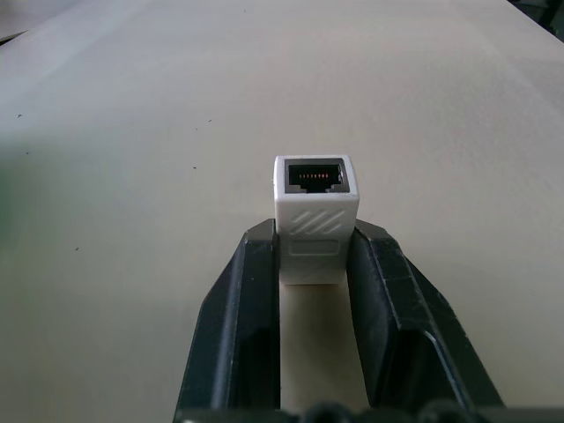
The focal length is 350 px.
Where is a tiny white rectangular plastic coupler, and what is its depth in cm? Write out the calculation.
Pixel: (315, 212)
Edges: (276, 221), (356, 218)
Size in the image = √((356 − 276)² + (221 − 218)²) = 80 px
Physical size ≈ 2.0 cm
Distance from the camera = focal length × physical size / size in the image = 350 × 2.0 / 80 = 8.8 cm
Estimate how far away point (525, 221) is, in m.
0.128
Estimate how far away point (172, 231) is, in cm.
12.4
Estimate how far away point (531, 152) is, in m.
0.161
